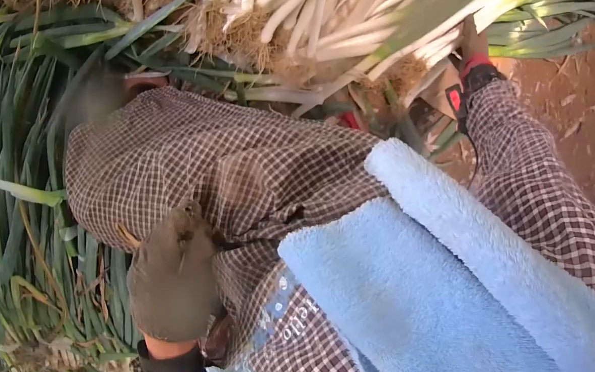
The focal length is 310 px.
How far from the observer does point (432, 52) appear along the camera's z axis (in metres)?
0.501

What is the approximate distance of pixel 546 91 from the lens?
27.62 inches

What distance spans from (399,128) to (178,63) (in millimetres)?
549

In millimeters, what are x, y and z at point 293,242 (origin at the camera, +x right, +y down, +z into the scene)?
(-2, 32, 172)

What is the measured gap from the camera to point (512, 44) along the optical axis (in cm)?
59.0

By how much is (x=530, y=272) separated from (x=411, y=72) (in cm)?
51.5

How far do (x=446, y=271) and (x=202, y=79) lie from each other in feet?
2.213

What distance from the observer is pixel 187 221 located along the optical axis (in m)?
0.258

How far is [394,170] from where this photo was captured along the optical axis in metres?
0.153

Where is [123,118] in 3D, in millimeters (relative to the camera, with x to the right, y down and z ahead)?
(-287, -102, 441)

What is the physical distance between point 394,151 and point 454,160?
2.578 feet

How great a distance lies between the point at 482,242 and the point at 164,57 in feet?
2.247

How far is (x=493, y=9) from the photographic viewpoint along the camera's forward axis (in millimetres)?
443

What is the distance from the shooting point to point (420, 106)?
70.9cm

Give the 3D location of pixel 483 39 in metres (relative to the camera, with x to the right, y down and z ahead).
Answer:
(0.349, -0.271, 0.460)

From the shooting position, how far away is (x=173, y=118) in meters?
0.470

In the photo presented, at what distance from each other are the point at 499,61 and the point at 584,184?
0.861m

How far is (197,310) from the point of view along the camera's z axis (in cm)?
24.4
